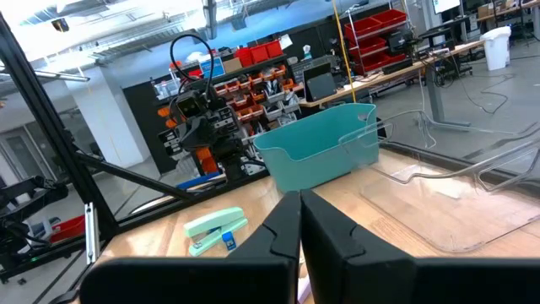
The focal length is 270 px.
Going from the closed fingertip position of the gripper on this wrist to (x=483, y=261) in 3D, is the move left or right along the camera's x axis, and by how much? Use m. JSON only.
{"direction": "right", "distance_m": 0.017}

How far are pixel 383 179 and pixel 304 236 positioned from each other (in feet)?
1.60

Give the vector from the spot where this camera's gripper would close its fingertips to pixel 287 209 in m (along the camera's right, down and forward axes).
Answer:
(-0.006, -0.001, -0.024)

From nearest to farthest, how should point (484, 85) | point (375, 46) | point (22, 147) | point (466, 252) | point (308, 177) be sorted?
1. point (466, 252)
2. point (308, 177)
3. point (375, 46)
4. point (484, 85)
5. point (22, 147)

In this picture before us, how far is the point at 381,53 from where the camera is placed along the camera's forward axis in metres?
3.52

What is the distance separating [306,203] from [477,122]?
3.46m

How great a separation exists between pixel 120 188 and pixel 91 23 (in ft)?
8.29

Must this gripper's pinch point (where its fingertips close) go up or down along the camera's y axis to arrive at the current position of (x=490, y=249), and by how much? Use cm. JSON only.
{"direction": "down", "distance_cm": 8.7}

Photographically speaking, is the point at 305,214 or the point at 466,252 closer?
the point at 305,214

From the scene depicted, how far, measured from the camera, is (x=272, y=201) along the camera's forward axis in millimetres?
603

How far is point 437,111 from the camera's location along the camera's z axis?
3.06 metres

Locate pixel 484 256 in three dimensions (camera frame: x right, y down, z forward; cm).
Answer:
(23.2, 11.1, 29.5)

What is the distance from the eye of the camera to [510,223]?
326mm

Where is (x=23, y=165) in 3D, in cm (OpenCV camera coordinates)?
(-396.5, 17.2, 432.2)

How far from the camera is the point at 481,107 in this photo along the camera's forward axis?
3.14m

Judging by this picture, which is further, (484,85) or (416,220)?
(484,85)

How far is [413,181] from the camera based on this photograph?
19.18 inches

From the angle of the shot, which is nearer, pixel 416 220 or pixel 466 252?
pixel 466 252

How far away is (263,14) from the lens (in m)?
4.56

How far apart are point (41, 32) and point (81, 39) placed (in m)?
0.47

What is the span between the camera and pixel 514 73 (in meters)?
3.95

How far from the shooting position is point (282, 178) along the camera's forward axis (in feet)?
1.96

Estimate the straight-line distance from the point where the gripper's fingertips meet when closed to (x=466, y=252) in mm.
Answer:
304

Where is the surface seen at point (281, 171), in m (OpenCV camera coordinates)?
(0.021, 0.036, 0.587)

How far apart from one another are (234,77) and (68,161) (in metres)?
1.90

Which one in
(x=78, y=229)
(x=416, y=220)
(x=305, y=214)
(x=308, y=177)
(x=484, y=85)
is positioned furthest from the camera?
(x=484, y=85)

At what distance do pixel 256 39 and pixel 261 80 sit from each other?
258.5cm
